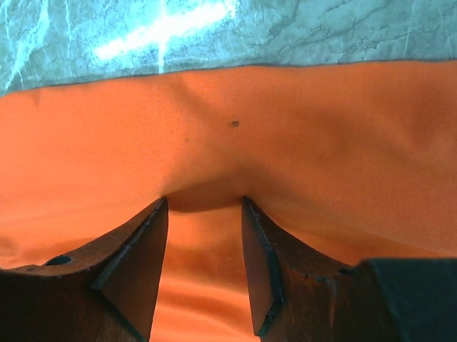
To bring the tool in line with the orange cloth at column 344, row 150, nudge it right.
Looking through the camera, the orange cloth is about 4.8 inches away.
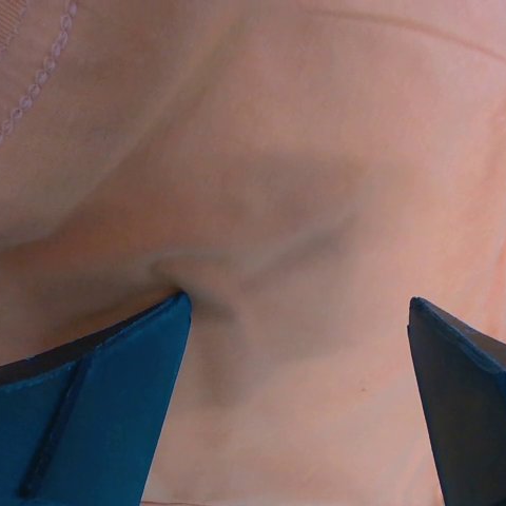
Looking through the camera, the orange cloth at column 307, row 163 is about 6.3 inches away.
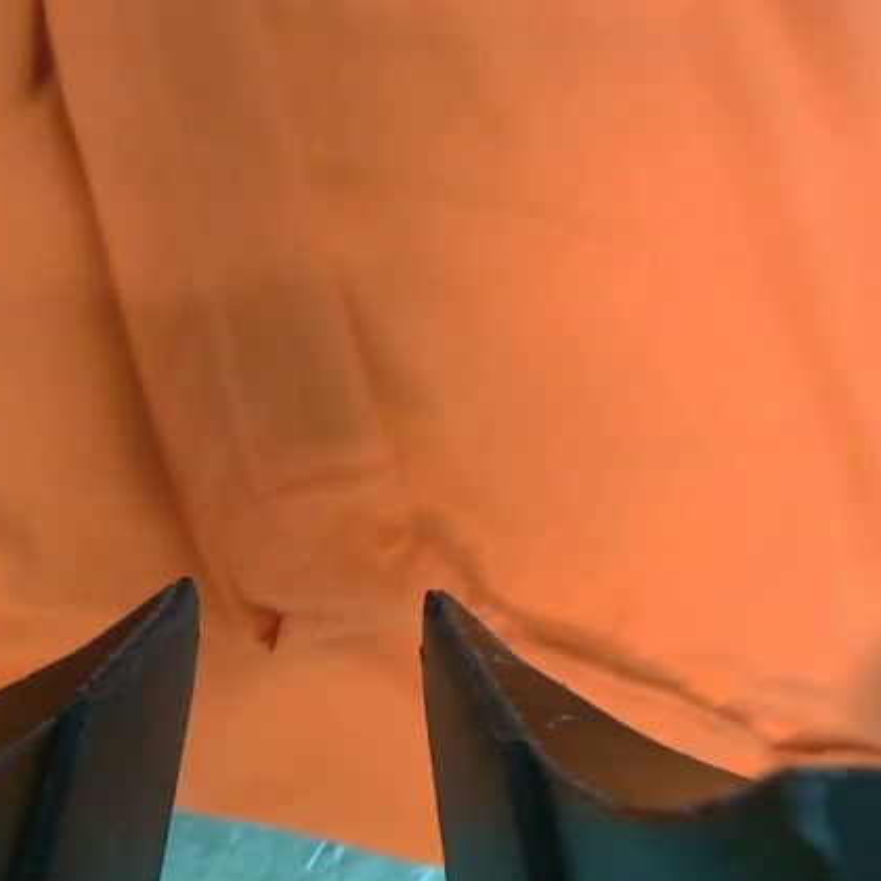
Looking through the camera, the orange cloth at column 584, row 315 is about 8.9 inches away.
